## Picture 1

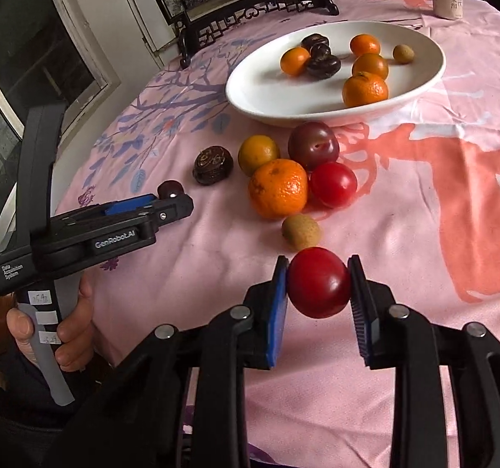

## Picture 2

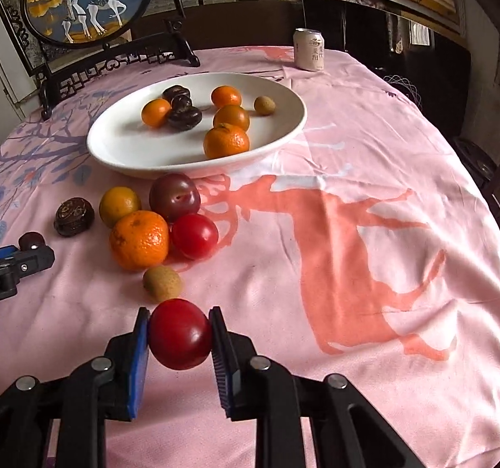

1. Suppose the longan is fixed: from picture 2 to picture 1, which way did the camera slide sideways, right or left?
left
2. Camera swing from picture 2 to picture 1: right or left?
left
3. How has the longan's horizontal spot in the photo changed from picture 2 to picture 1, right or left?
right
